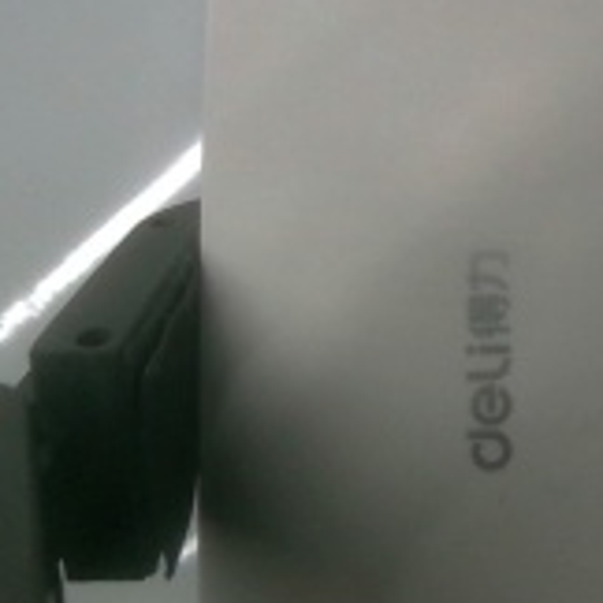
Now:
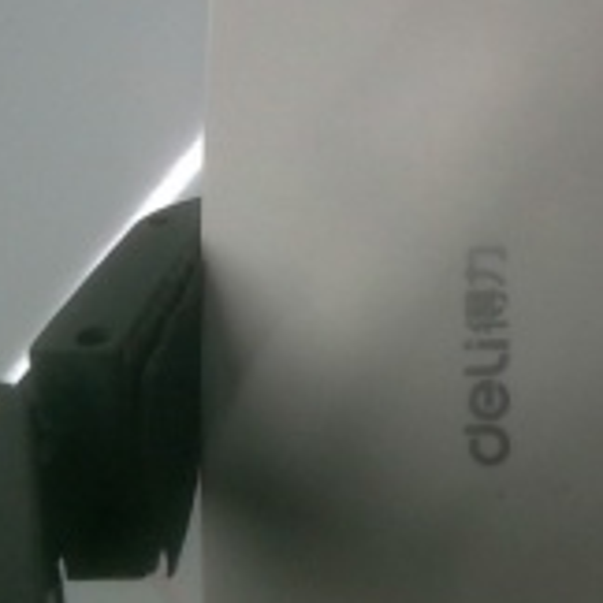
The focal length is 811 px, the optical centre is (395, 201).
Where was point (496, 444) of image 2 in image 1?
moved
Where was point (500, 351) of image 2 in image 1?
moved
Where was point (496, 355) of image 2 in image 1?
moved
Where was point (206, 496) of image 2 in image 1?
on the gripper
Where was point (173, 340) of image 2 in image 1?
on the gripper
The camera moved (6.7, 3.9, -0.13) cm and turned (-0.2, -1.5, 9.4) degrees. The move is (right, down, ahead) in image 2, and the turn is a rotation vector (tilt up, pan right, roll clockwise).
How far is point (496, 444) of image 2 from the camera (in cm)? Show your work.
Same point in image 1: it moved, so can't triangulate
Depth by eye ≈ 8.5 cm
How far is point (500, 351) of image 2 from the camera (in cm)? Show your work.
Same point in image 1: it moved, so can't triangulate
Depth by eye ≈ 8.6 cm
